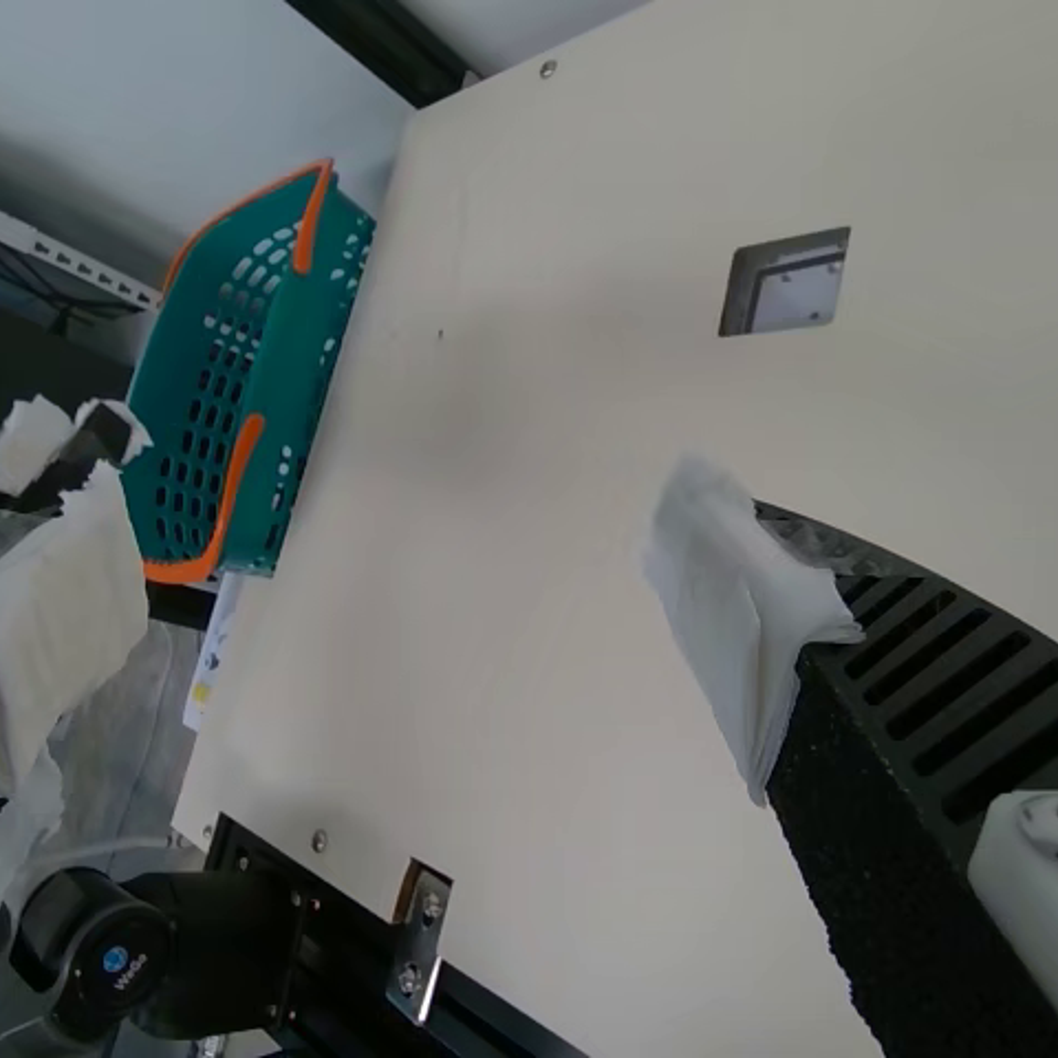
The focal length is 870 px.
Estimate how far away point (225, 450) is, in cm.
91.6
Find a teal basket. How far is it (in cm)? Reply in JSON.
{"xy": [219, 406], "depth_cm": 91.3}
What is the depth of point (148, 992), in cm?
49.2
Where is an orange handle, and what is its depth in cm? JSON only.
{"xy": [190, 571], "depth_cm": 69.7}
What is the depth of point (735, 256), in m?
0.454
